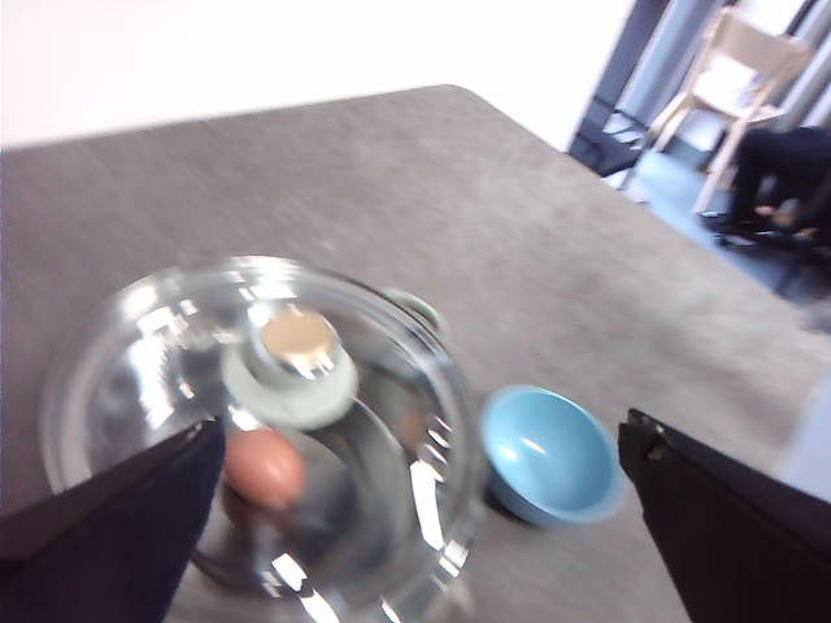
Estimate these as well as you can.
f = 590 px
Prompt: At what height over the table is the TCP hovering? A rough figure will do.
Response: around 12 inches

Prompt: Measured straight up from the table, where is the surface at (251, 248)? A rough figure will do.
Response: around 0 inches

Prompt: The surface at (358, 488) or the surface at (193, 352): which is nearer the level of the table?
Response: the surface at (358, 488)

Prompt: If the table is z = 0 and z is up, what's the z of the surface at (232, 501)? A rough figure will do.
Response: around 1 inch

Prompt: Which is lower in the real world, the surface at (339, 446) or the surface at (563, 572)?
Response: the surface at (563, 572)

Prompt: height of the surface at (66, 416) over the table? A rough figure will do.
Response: around 5 inches

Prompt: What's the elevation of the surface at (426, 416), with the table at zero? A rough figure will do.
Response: around 4 inches

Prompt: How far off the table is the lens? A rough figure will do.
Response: around 17 inches

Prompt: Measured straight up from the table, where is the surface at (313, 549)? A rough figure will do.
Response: around 1 inch

